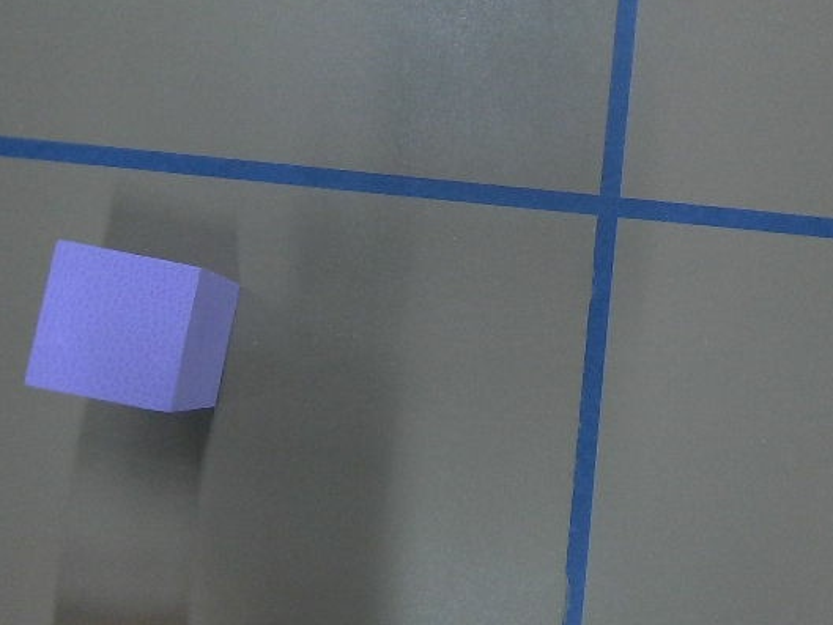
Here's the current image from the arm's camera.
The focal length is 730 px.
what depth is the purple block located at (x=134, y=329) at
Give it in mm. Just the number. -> 293
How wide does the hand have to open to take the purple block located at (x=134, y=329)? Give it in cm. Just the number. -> 7.9
